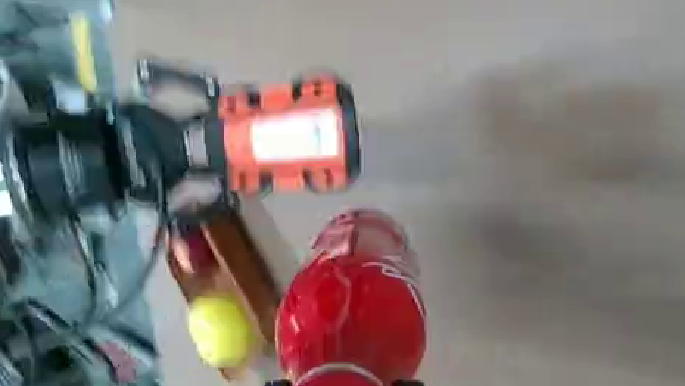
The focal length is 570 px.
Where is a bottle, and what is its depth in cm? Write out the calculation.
Pixel: (352, 313)
Edge pixels: (280, 362), (417, 366)
Size in pixels = √((417 − 280)² + (366 − 362)²) = 137 px
True size ≈ 4.1 cm
Depth = focal length × true size ÷ size in pixels = 570 × 4.1 ÷ 137 = 17.1 cm
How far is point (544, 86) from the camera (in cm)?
49.7
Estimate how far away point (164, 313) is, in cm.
122.8
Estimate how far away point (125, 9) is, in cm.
111.0
